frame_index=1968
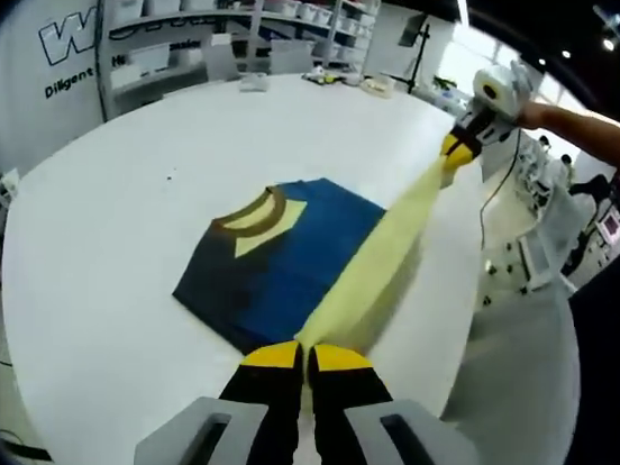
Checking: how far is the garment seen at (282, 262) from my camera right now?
315 millimetres.
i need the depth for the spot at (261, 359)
88 millimetres.
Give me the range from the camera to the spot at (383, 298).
307 millimetres.
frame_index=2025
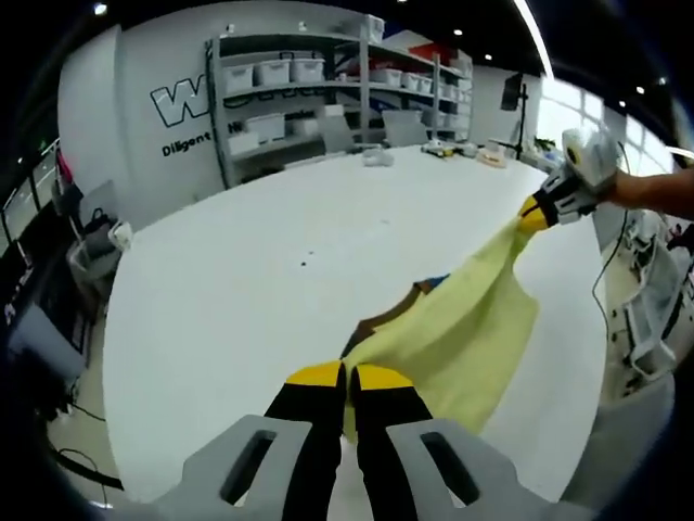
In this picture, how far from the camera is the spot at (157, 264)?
427 millimetres.
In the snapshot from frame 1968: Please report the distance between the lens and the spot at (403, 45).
1554 millimetres.
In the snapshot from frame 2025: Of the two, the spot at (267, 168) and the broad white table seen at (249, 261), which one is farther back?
The spot at (267, 168).
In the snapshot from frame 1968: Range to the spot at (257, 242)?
331 millimetres.
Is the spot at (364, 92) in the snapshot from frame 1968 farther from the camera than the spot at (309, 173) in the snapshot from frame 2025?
Yes.
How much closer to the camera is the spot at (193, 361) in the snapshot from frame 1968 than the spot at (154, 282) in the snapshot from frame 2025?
165 millimetres.
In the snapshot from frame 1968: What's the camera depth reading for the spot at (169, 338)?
220 millimetres.
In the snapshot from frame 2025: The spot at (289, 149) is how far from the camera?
2324 millimetres.
